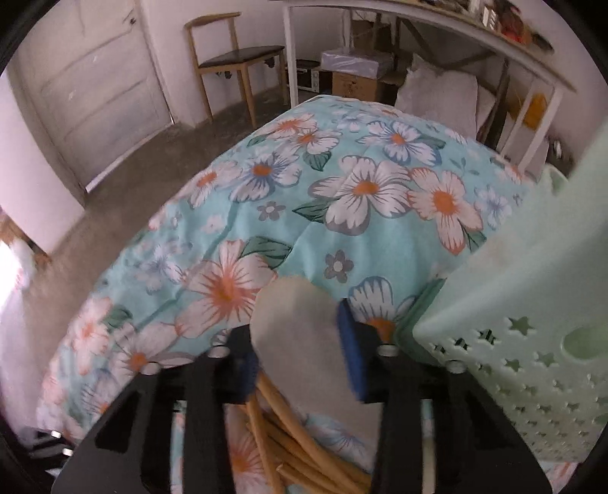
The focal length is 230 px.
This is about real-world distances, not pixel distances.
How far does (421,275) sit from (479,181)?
120 millimetres

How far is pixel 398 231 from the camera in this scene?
0.135m

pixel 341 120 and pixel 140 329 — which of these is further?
pixel 341 120

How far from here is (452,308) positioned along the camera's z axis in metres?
0.075

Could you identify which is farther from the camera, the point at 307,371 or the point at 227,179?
the point at 227,179

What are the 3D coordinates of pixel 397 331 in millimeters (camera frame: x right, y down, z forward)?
(51, 42, 111)

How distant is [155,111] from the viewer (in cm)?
111.5

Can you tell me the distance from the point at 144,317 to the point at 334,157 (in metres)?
0.180

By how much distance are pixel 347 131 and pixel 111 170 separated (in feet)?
5.287

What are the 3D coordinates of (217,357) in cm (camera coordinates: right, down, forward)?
(-3.1, 3.9, 7.6)

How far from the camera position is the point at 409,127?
0.189 m

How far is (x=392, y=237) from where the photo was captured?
0.133m

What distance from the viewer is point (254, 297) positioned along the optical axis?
0.394ft

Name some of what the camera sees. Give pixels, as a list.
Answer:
- white spatula (300,342)
- basket (532,304)

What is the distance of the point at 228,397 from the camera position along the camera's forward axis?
6.4 centimetres

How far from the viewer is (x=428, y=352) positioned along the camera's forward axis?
0.097 metres

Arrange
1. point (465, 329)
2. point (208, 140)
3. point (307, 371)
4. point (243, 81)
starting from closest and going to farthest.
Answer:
point (465, 329) → point (307, 371) → point (243, 81) → point (208, 140)

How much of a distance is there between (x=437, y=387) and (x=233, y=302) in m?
0.105
